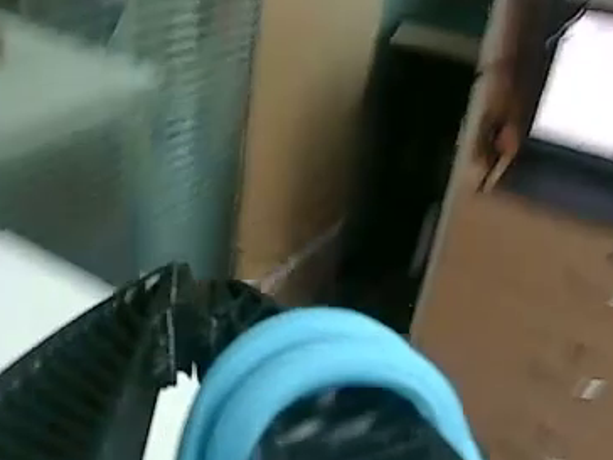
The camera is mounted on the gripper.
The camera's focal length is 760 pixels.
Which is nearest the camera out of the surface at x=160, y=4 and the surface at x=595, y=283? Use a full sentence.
In the depth comparison of the surface at x=160, y=4 and the surface at x=595, y=283, the closer one is the surface at x=160, y=4.
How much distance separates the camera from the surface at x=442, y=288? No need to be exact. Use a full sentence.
Seen from the camera, the surface at x=442, y=288 lies at a depth of 128 centimeters.
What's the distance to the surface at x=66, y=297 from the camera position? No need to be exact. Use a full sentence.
The z-distance from the camera to the surface at x=66, y=297 is 71 centimeters.
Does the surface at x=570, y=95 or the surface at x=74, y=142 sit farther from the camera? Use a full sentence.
Measured from the camera, the farther of the surface at x=570, y=95 and the surface at x=74, y=142 is the surface at x=570, y=95.
